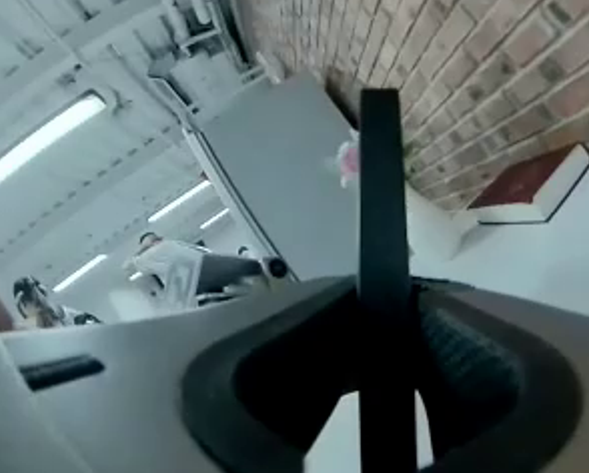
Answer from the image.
The point at column 539, row 287 has a depth from the camera of 279 mm.
From where the picture was taken, the point at column 193, row 177 is about 4689 mm away.
The point at column 577, row 131 appears at a camera distance of 337 mm.
